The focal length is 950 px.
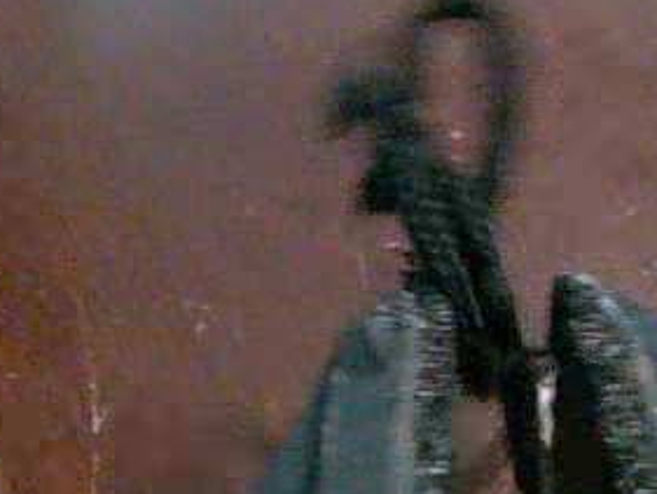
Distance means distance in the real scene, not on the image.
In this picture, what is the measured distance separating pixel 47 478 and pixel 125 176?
0.06 meters

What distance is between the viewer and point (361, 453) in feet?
0.26

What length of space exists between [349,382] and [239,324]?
76mm

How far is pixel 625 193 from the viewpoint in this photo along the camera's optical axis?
0.17m

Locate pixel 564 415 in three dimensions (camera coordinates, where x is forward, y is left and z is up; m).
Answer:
(0.095, -0.023, -0.017)

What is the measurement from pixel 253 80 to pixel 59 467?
0.09 metres

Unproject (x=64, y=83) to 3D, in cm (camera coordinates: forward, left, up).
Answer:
(20.3, 5.4, 3.4)

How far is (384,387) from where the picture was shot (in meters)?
0.09

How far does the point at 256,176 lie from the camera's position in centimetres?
18.1

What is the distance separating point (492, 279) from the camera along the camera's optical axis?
0.349 ft

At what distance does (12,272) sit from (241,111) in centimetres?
5.3

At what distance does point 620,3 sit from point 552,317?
0.424ft

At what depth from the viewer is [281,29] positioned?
20.9 cm

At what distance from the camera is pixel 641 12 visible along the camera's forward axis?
0.20 m

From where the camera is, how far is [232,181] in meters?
0.18

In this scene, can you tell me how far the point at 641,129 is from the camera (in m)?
0.18

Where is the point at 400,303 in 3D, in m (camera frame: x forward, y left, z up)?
(0.098, -0.007, -0.006)
